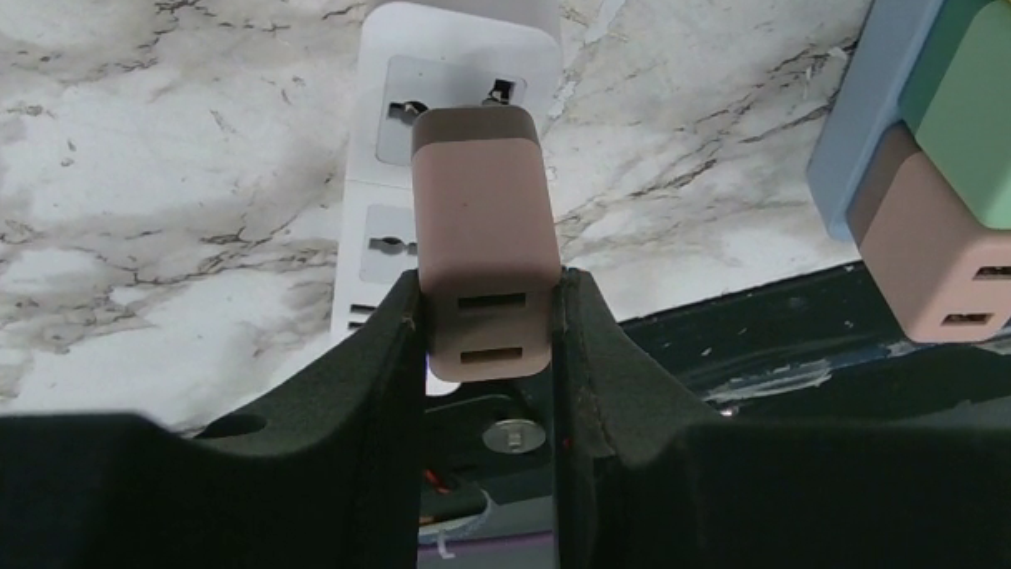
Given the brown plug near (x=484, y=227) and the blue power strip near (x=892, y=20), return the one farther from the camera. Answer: the blue power strip
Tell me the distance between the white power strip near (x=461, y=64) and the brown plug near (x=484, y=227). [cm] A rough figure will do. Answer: roughly 6 cm
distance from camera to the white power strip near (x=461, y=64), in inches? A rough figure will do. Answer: roughly 7 in
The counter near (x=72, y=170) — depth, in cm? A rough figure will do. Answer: roughly 23 cm
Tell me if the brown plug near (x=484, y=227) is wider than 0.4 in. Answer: yes
